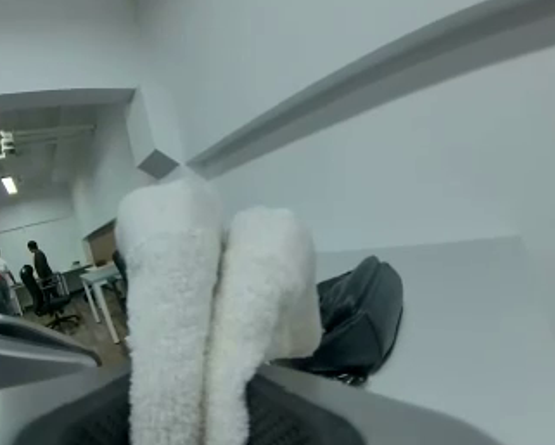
How far is the spot at (362, 135) from where the picture was taken? Use meters. Number only.
Answer:
1.12
i need the depth for the spot at (258, 269)
Use meters. Number only.
Answer:
0.09
I need to know which of the spot at (220, 174) and the spot at (68, 149) is farther from the camera.
Answer:
spot at (68, 149)
Looking at this photo, what's the depth of the spot at (180, 23)? Use meters. Number only.
Answer:
1.39
ok so the spot at (327, 352) and the spot at (16, 123), which one is further away from the camera in this shot
Answer:
spot at (16, 123)
Between the spot at (362, 135) and the spot at (258, 269), what's the distance? Use meters. Number only.
Answer:
1.15
